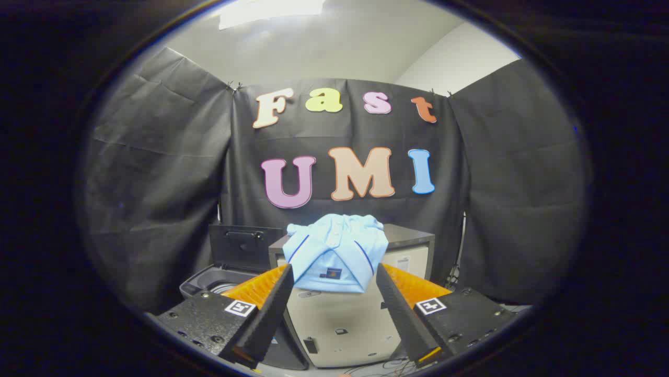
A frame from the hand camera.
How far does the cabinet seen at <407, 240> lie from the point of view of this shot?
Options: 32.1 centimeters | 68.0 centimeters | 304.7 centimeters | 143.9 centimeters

32.1 centimeters

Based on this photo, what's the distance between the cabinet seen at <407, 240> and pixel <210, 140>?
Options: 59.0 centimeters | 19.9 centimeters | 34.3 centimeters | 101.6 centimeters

101.6 centimeters

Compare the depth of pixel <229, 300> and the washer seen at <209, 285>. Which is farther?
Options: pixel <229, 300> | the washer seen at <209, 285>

the washer seen at <209, 285>

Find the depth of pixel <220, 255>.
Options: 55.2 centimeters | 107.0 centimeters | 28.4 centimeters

55.2 centimeters

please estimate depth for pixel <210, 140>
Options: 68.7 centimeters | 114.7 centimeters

68.7 centimeters

